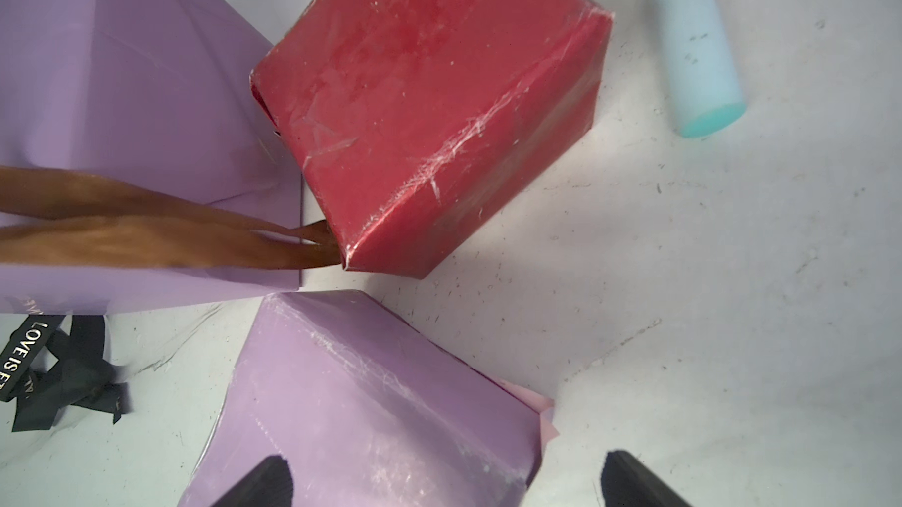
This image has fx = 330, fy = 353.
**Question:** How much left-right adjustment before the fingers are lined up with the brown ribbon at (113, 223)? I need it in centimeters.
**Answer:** Maybe 12.9 centimeters to the left.

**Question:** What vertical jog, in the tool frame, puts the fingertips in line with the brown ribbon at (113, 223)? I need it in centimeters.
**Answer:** You'd move 4.9 centimeters up.

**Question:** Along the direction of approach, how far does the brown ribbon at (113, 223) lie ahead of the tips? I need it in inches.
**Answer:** Roughly 2.4 inches.

